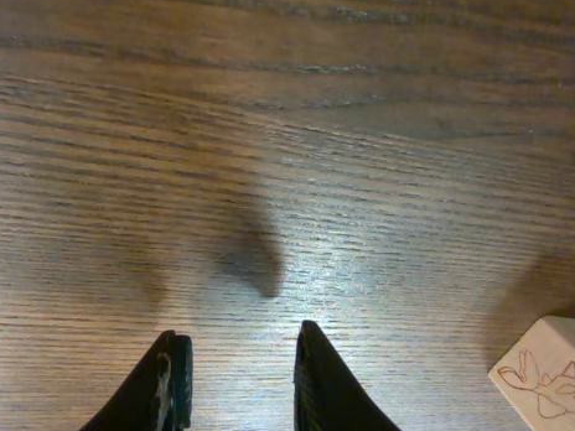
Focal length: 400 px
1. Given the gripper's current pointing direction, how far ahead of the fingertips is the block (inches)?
0.6 inches
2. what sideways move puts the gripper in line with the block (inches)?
right by 3.9 inches
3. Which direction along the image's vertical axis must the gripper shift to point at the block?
down
